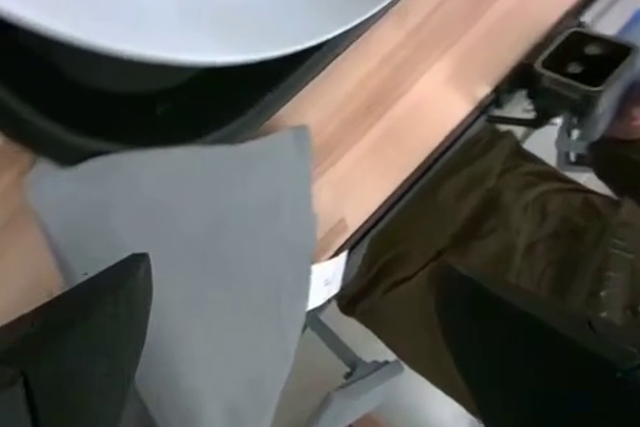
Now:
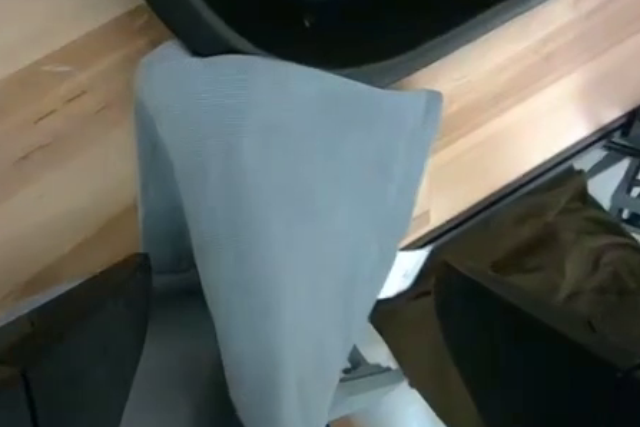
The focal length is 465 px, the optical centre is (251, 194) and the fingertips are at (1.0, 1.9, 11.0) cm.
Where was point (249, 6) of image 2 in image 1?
[104, 114]
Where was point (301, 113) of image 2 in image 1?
[170, 186]
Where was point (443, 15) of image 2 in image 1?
[275, 70]
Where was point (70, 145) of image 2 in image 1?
out of view
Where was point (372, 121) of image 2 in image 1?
[244, 170]
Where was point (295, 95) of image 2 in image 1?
[163, 172]
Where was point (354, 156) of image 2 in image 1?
[233, 204]
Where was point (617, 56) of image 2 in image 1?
[466, 45]
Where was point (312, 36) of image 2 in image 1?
[169, 119]
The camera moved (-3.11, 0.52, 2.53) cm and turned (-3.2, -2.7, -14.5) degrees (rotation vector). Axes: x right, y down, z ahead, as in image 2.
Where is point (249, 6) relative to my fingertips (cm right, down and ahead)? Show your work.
Match in image 1: (104, 114)
Lens distortion: small
Without the rotation = (104, 114) rotated by (3.2, 2.7, 14.5) degrees = (154, 57)
Shift in x = 154 − 249 = -95 px
Pixels from centre = 154 − 251 = -97 px
Depth = (focal length × move right − pixels from centre × move ahead) ÷ shift = (465 × (-3.11) − (-97) × 2.53) ÷ (-95) = (-1446.15 − (-245.41)) ÷ (-95) = -1200.74 ÷ (-95) = 12.6 cm
Right of the camera = (x − centre x) × depth ÷ focal length = (249 − 251) × 12.6 ÷ 465 = -0.1 cm
Down from the camera = (y − centre y) × depth ÷ focal length = (6 − 194) × 12.6 ÷ 465 = -5.1 cm
Offset = (right, down, depth) − fingertips = (-0.1, -5.1, 12.6) − (1.0, 1.9, 11.0) = (-1.1, -7.0, 1.6) cm
Is that point where the fingertips would close? no
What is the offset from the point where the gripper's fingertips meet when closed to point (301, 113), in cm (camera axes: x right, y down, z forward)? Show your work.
Match in image 1: (170, 186)
Lens distortion: small
Without the rotation = (170, 186) rotated by (3.2, 2.7, 14.5) degrees = (200, 143)
Shift in x = 200 − 301 = -101 px
Pixels from centre = 200 − 251 = -51 px
Depth = (focal length × move right − pixels from centre × move ahead) ÷ shift = (465 × (-3.11) − (-51) × 2.53) ÷ (-101) = (-1446.15 − (-129.03)) ÷ (-101) = -1317.12 ÷ (-101) = 13.0 cm
Right of the camera = (x − centre x) × depth ÷ focal length = (301 − 251) × 13.0 ÷ 465 = 1.4 cm
Down from the camera = (y − centre y) × depth ÷ focal length = (113 − 194) × 13.0 ÷ 465 = -2.3 cm
Offset = (right, down, depth) − fingertips = (1.4, -2.3, 13.0) − (1.0, 1.9, 11.0) = (0.4, -4.2, 2.0) cm
Is that point where the fingertips would close? no
